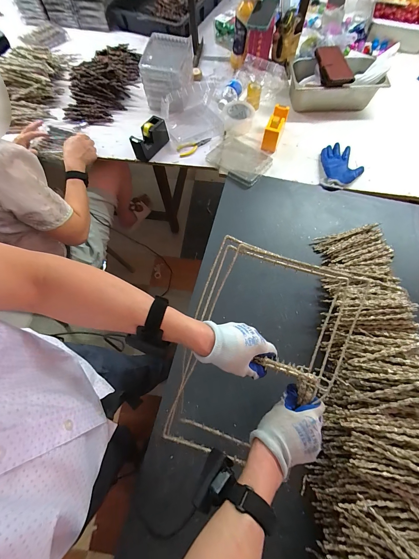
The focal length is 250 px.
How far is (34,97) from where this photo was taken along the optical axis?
92.6cm

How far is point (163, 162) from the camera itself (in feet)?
2.80

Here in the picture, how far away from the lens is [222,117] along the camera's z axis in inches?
34.90

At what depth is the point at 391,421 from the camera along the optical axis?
1.496 feet

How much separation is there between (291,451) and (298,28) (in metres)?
1.29

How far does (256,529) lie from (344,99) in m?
1.17

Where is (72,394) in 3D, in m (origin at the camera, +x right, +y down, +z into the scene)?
(-0.181, 0.152, 0.332)

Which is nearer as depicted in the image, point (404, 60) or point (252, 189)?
point (252, 189)

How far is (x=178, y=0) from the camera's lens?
1.16 m

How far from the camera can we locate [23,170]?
592 millimetres

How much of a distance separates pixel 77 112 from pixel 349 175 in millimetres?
972

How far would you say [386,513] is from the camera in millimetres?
419

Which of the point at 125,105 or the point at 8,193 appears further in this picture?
the point at 125,105

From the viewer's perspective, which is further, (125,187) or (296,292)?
(125,187)

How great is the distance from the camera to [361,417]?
460 millimetres

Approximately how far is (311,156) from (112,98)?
29.51 inches

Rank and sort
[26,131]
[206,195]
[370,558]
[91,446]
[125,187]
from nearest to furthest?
[91,446]
[370,558]
[26,131]
[125,187]
[206,195]

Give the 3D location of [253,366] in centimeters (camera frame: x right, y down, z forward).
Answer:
(7.0, 14.0, 40.4)

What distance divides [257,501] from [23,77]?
53.32 inches

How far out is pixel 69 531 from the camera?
0.891ft

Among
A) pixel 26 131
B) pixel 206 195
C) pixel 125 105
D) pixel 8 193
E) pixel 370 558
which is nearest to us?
pixel 370 558

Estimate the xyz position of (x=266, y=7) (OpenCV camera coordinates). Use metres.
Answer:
(0.199, -0.950, 0.881)

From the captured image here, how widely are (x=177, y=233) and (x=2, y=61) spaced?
96.1 centimetres
